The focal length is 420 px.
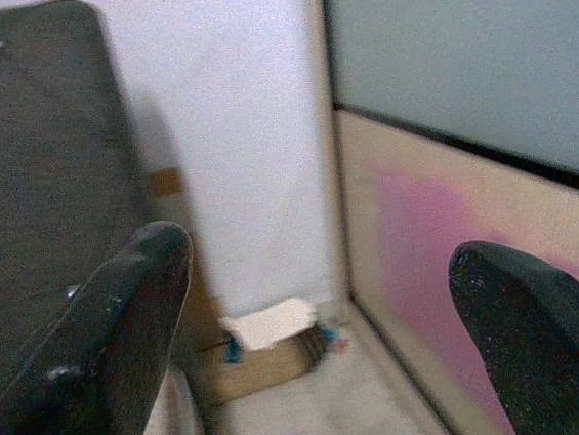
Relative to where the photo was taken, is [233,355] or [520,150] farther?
[233,355]

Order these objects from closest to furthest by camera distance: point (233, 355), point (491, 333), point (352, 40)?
point (491, 333) < point (352, 40) < point (233, 355)

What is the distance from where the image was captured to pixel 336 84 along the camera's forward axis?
973 millimetres

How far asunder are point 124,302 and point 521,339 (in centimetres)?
6.9

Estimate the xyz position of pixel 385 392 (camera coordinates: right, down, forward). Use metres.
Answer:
(0.231, 0.420, 0.986)

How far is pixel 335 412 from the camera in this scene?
0.956 m

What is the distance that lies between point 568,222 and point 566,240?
22mm

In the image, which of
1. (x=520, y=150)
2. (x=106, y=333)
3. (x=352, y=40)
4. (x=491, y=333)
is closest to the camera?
(x=106, y=333)

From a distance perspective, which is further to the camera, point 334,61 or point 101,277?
point 334,61

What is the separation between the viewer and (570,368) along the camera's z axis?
6.3 cm

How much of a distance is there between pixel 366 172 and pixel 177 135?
0.438 metres

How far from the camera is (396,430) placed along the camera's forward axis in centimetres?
89.8

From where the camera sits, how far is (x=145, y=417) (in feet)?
0.249

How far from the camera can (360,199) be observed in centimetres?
97.2

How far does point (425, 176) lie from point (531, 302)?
656mm

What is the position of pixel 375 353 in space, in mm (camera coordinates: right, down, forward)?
(218, 344, 1046)

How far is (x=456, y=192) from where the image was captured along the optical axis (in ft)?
2.042

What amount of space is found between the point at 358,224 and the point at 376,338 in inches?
11.41

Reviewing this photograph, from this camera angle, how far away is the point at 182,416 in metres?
0.684

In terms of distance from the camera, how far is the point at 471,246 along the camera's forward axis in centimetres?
9.4

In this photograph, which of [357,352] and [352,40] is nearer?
[352,40]

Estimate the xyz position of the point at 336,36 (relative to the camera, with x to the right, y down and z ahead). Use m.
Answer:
(0.104, -0.398, 0.921)

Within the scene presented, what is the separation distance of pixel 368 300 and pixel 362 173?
336 mm
